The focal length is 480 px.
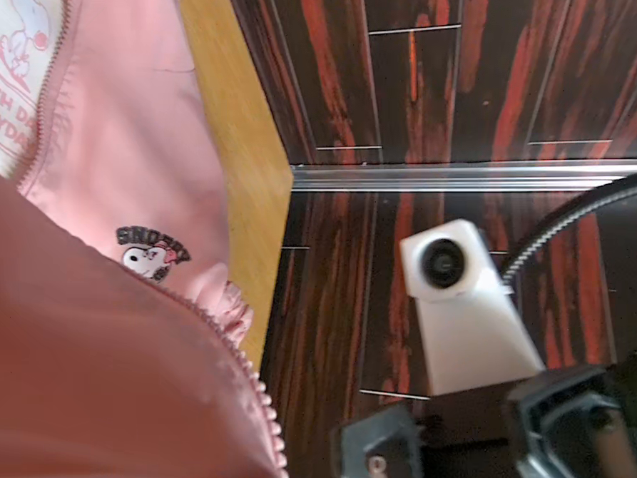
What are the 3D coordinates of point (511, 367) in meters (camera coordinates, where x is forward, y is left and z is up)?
(0.215, -0.082, -0.052)

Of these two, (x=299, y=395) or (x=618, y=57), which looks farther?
(x=299, y=395)

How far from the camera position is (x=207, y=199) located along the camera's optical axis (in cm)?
35.2

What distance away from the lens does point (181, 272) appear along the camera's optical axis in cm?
32.3

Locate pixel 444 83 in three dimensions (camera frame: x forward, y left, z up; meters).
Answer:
(0.695, -0.169, 0.199)

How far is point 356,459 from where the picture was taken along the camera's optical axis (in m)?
0.157

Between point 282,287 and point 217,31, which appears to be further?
point 282,287

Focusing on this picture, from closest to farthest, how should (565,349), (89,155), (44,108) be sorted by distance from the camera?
(44,108), (89,155), (565,349)

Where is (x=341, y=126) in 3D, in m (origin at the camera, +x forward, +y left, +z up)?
(0.797, -0.034, 0.168)

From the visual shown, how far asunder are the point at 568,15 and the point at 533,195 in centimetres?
30.1

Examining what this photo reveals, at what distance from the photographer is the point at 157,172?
0.335m

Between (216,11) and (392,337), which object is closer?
(216,11)

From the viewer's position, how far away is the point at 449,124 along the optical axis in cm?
76.6

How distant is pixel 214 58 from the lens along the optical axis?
1.766ft

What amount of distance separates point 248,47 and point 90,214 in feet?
1.442

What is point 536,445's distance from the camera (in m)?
0.163

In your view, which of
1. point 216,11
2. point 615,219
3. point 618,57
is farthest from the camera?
point 615,219

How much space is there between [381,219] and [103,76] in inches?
23.85

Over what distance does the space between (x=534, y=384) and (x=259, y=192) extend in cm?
55.5

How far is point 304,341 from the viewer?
2.524 feet

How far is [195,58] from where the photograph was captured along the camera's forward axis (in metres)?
0.494

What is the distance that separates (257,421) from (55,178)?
0.816 feet

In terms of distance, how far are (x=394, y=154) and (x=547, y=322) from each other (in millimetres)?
338
